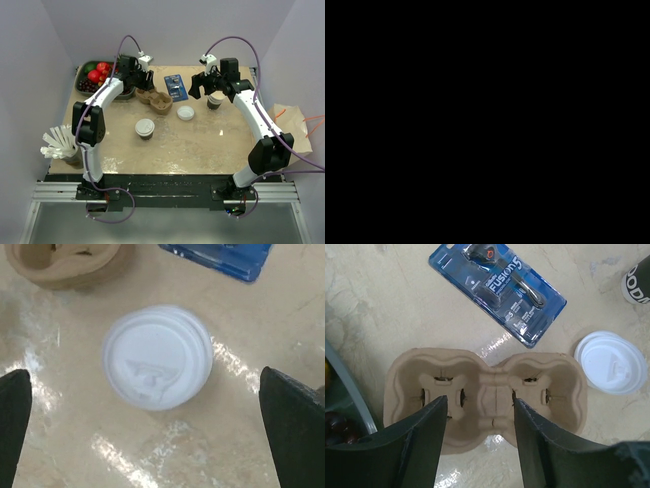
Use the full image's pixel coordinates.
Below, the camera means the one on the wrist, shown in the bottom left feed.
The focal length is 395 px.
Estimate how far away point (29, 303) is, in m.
0.407
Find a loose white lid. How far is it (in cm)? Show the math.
Location: (157, 357)
Edge pixels: (107, 376), (210, 339)
Span in the image = √((210 - 107)² + (376 - 339)²) = 109 px
True span ≈ 9.7 cm
Distance = focal length · true span / span in the image = 395 · 9.7 / 109 = 35.2 cm
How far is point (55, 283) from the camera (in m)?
0.328
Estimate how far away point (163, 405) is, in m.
0.337
